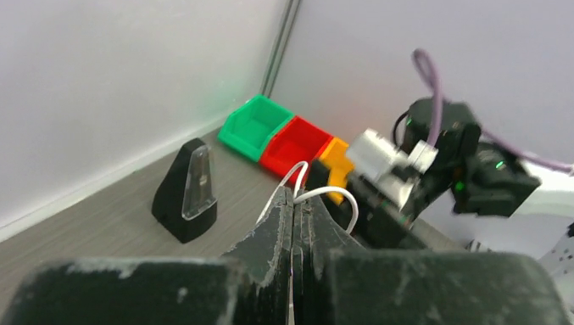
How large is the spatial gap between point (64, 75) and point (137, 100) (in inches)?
6.60

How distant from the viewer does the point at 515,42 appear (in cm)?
72.3

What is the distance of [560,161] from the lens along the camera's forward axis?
77.2cm

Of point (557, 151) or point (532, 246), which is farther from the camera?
point (532, 246)

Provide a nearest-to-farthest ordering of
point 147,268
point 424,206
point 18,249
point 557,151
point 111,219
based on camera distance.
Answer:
point 147,268 → point 424,206 → point 18,249 → point 111,219 → point 557,151

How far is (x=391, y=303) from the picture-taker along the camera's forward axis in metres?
0.032

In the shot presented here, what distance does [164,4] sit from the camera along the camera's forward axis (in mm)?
649

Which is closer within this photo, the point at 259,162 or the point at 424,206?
the point at 424,206

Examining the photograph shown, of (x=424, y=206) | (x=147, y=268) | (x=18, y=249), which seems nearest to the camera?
(x=147, y=268)

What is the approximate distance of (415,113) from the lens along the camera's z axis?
0.354 metres

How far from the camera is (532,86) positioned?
74.1cm

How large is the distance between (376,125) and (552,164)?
0.586 m

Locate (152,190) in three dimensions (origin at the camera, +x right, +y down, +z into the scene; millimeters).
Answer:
(-283, 58, 789)

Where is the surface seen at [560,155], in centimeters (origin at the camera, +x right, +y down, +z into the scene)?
(60.1, -1.5, 76.7)

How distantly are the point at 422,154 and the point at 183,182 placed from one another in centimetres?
45.1

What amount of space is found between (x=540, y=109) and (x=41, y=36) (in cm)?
91.9

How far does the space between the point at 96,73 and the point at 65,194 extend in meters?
0.259

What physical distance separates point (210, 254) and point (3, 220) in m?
0.352

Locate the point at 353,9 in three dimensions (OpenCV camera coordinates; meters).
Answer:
(0.167, -0.380, 0.887)

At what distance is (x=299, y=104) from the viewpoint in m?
1.107

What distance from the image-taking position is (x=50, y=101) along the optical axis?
58.6cm

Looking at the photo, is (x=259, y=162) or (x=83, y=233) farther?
(x=259, y=162)

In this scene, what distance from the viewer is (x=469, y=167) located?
0.371m
